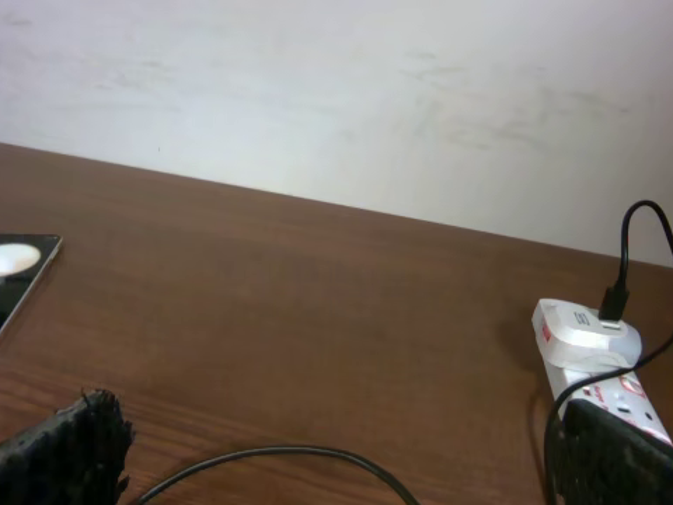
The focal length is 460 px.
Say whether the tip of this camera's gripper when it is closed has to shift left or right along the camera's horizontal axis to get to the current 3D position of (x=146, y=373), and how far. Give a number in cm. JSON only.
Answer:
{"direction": "left", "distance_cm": 13.7}

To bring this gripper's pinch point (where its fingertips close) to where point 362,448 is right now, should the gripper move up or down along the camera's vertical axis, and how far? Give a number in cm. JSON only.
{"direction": "down", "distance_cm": 9.1}

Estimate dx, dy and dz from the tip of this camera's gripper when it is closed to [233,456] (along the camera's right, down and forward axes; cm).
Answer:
(-6.4, 8.9, 18.1)

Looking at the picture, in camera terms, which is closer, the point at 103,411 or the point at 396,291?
the point at 103,411

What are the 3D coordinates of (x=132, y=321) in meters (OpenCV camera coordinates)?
(-0.166, 0.057, 0.373)

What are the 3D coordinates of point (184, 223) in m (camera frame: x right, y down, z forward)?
(-0.176, -0.033, 0.531)

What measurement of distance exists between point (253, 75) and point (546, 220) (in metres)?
0.423

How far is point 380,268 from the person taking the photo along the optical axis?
497mm

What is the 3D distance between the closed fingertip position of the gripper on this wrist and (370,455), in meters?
0.217

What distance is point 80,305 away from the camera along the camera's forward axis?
0.383 metres

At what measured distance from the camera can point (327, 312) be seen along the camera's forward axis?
0.416 metres

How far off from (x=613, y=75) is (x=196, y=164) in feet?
1.751

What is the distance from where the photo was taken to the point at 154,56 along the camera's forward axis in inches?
23.05

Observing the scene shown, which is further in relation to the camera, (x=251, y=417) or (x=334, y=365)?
(x=334, y=365)

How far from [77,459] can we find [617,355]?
14.21 inches

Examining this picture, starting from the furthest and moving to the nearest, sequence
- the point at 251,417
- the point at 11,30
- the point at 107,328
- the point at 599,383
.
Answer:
the point at 11,30 → the point at 107,328 → the point at 599,383 → the point at 251,417

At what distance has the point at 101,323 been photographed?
367 mm

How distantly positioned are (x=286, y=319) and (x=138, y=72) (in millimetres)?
417

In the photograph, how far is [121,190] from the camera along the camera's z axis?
591mm

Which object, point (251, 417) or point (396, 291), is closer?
point (251, 417)

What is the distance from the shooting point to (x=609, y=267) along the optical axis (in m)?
0.571

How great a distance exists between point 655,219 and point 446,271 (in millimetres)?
295

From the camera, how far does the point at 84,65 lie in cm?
60.8

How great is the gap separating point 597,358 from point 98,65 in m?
0.664

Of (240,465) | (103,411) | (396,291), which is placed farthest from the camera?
(396,291)

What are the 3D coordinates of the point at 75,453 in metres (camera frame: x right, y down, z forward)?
(-0.045, 0.035, 0.078)

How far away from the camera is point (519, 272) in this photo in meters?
0.526
